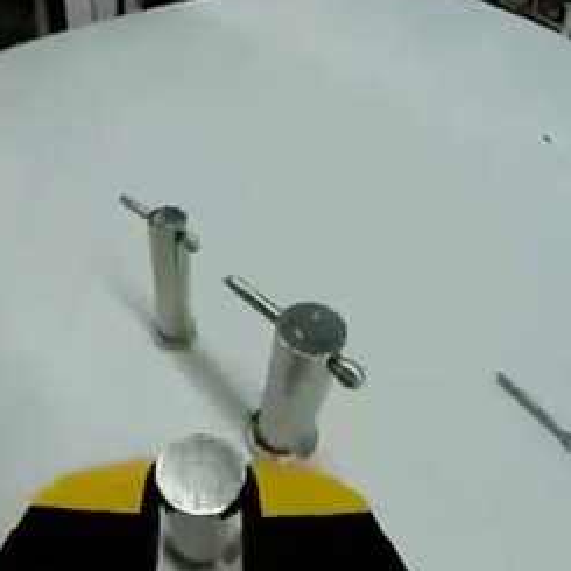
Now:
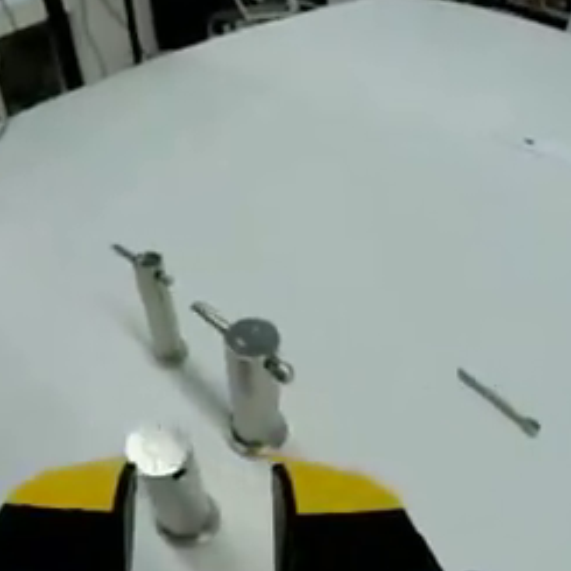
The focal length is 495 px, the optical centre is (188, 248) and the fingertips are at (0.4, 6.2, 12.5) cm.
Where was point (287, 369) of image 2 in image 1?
[357, 371]
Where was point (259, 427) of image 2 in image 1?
[291, 434]
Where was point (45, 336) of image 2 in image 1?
[25, 298]
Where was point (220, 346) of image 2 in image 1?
[268, 335]
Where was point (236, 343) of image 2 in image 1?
[293, 335]
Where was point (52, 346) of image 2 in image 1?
[34, 311]
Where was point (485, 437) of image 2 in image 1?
[522, 451]
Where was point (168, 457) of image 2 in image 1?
[213, 489]
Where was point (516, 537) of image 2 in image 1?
[552, 563]
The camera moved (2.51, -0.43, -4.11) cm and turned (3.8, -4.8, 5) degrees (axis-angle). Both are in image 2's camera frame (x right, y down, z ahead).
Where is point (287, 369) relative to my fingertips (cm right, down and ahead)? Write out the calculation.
In image 1: (357, 371)
Lens distortion: large, but it has little effect on this depth
With the camera's turn undone = (357, 371) rotated by (-3.8, 4.8, -5) degrees = (421, 393)
Disparity in x = 421 − 287 = 134 px
Pixels from centre = 421 − 188 = 233 px
Depth = (focal length × move right − pixels from centre × move ahead) / disparity = (495 × 2.51 − 233 × (-4.11)) / 134 = (1242.45 − (-957.63)) / 134 = 2200.08 / 134 = 16.4 cm
Right of the camera ≈ 3.4 cm
Down from the camera ≈ 4.2 cm
Offset = (right, down, depth) − fingertips = (3.4, 4.2, 16.4) − (0.4, 6.2, 12.5) = (3.0, -2.0, 3.9) cm
Between the fingers? no
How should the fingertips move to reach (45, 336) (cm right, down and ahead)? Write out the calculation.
In image 1: (25, 298)
Lens distortion: small
With the camera's turn undone = (25, 298) rotated by (-3.8, 4.8, -5) degrees = (75, 342)
Disparity in x = 75 − 45 = 30 px
Pixels from centre = 75 − 188 = -113 px
Depth = (focal length × move right − pixels from centre × move ahead) / disparity = (495 × 2.51 − (-113) × (-4.11)) / 30 = (1242.45 − 464.43) / 30 = 778.02 / 30 = 25.9 cm
Right of the camera ≈ -7.8 cm
Down from the camera ≈ 4.8 cm
Offset = (right, down, depth) − fingertips = (-7.8, 4.8, 25.9) − (0.4, 6.2, 12.5) = (-8.2, -1.4, 13.4) cm
Between the fingers? no
